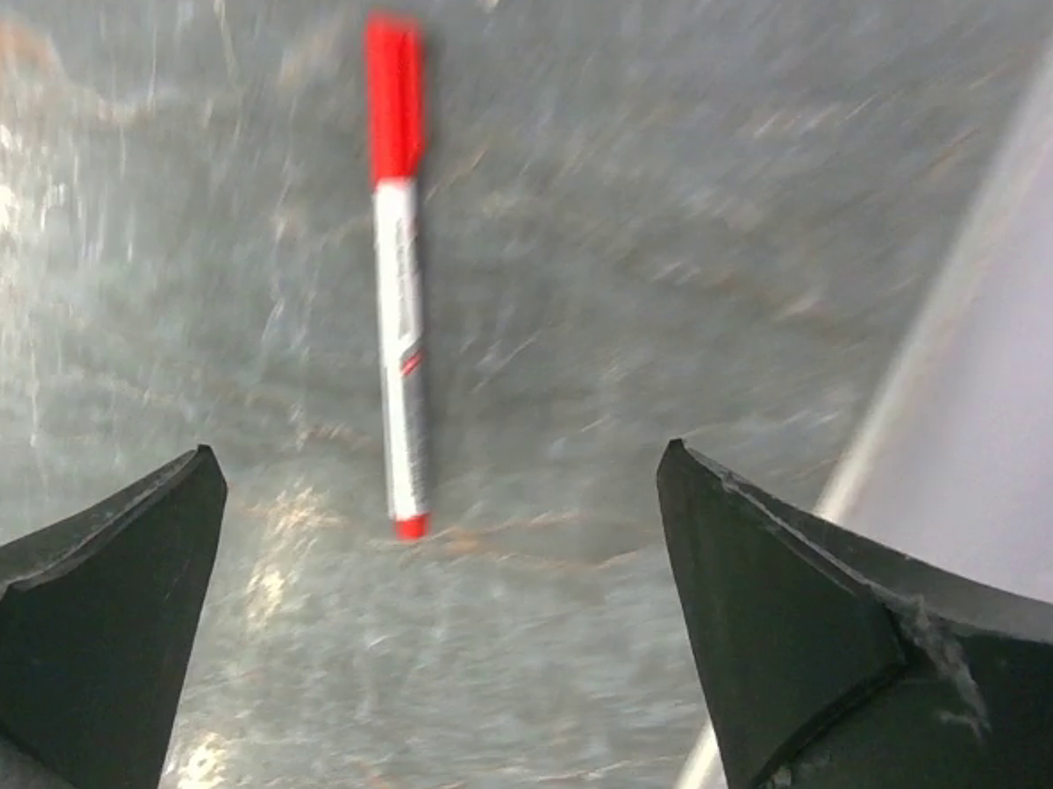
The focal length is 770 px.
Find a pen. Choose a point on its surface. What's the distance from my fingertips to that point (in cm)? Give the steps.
Where the fingertips would meet: at (441, 464), depth ≈ 15.0 cm
Pen: at (404, 302), depth ≈ 21.7 cm
Ahead = object depth − fingertip depth = 21.7 − 15.0 = 6.7 cm
Right of the fingertips ≈ -1.1 cm
Down from the fingertips ≈ -3.8 cm
Straight-line distance = √(ahead² + right² + down²) = √(6.7² + (-1.1)² + (-3.8)²) = 7.8 cm
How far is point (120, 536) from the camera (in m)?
0.103
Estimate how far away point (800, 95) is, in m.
0.217
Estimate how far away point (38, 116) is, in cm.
20.1
